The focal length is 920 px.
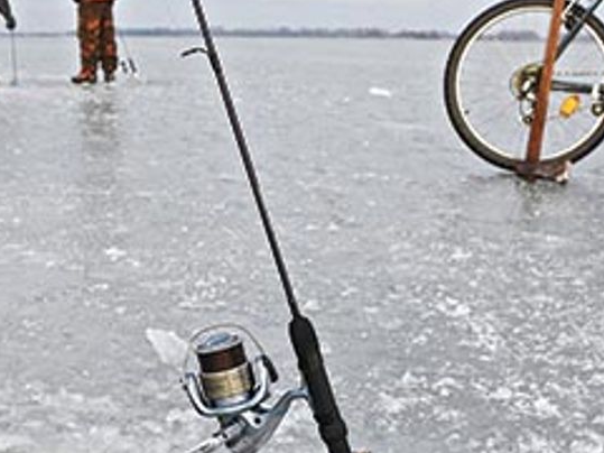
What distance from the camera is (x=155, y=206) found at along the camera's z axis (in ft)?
14.2

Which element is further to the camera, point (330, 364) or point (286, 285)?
point (330, 364)

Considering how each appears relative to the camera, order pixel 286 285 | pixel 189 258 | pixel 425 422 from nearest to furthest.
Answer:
pixel 286 285
pixel 425 422
pixel 189 258

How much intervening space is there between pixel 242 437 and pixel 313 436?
1.45 feet

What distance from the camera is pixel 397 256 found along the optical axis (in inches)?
141

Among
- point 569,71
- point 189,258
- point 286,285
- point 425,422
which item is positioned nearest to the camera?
point 286,285

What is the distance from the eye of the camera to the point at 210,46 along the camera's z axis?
6.49 ft

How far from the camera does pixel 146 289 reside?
306 cm

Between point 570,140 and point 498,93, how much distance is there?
0.55 meters

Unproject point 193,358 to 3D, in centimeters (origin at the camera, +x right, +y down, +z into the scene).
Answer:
(-30, 36, 251)

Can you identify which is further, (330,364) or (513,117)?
(513,117)

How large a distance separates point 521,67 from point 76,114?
4.10 meters

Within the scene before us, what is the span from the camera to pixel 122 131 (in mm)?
6831

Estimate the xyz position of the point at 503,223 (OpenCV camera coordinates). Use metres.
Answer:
(0.90, -0.01, 4.20)

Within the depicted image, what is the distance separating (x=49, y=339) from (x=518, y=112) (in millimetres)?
3636

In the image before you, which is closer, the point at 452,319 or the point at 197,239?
the point at 452,319

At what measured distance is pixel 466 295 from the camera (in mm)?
3107

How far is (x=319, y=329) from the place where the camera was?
272cm

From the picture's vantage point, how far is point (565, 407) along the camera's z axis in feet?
7.37

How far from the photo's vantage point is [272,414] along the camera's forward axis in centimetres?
164

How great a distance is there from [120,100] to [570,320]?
23.3 ft

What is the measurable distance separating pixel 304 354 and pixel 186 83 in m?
10.8

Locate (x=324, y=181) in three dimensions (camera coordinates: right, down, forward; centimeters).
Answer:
(12, -25, 511)
